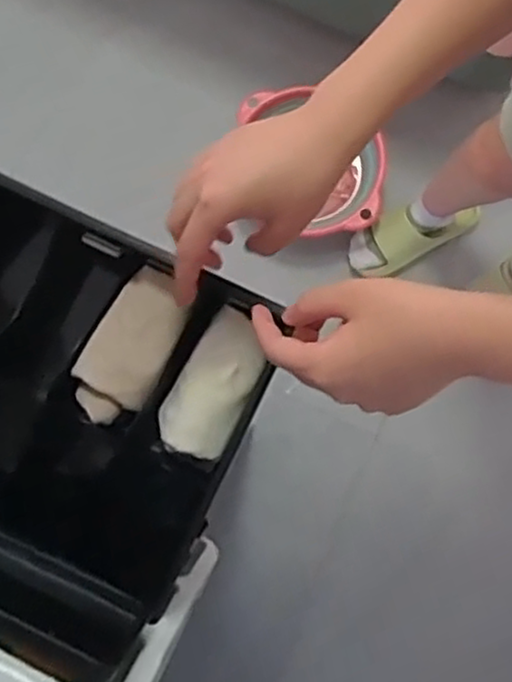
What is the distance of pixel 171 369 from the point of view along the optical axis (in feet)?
1.70

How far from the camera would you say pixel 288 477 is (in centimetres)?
125.1

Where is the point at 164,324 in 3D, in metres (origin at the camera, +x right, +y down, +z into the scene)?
(-0.062, -0.017, 0.507)

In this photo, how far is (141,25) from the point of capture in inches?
53.20

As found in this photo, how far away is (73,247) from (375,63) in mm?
282

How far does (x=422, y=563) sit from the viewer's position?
4.034ft

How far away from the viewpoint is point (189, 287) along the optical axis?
42.6cm

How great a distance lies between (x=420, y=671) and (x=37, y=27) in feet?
4.86

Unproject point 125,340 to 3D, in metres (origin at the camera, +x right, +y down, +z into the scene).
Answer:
(-0.088, -0.007, 0.508)

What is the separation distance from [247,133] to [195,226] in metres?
0.06

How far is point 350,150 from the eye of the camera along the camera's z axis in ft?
1.24

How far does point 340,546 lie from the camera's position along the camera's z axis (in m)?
1.25

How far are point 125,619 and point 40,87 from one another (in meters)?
1.43

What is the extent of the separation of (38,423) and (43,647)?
0.24 m

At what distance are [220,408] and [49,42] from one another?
1.36 m

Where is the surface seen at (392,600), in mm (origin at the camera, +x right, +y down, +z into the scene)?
(230, 398, 1231)

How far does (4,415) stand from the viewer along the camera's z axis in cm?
58.9

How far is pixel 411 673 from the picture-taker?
1221 millimetres
